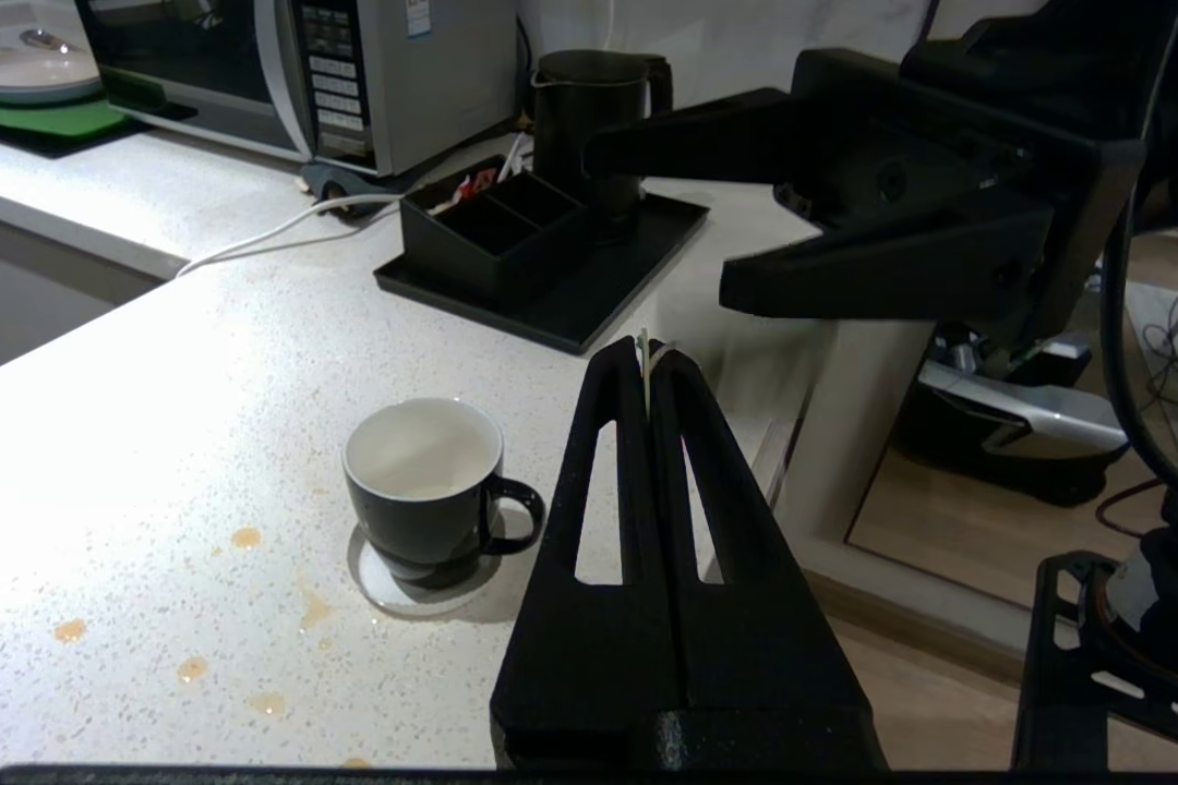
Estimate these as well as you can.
Input: distance from the black tray at (566, 317) to the cup at (421, 454) (millimetres)?
Output: 306
Input: Measure the width of the cup at (421, 454) from the image. Use millimetres.
Output: 89
Input: Range to the black tray at (566, 317) (millimetres)?
Output: 690
Input: Give me the depth of the cup at (421, 454). Use millimetres.
Output: 417
